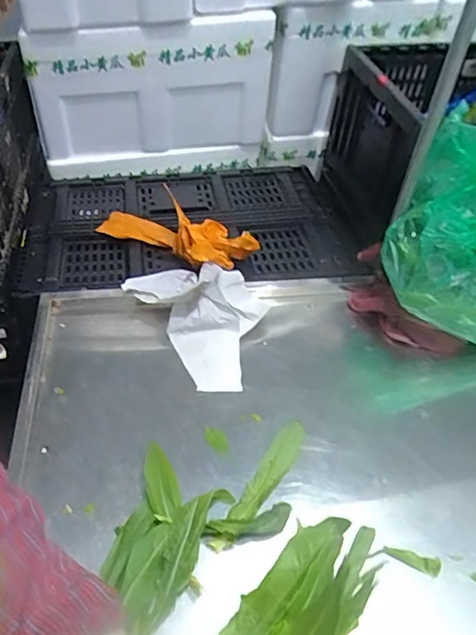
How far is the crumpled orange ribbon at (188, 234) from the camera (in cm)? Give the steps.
Opposite edges: (115, 211), (247, 257)
True size ≈ 24.5 cm
Size in pixels = √((247 − 115)² + (257 − 211)²) = 140 px
Focal length ≈ 500 px
Depth = focal length × true size ÷ size in pixels = 500 × 24.5 ÷ 140 = 87.5 cm
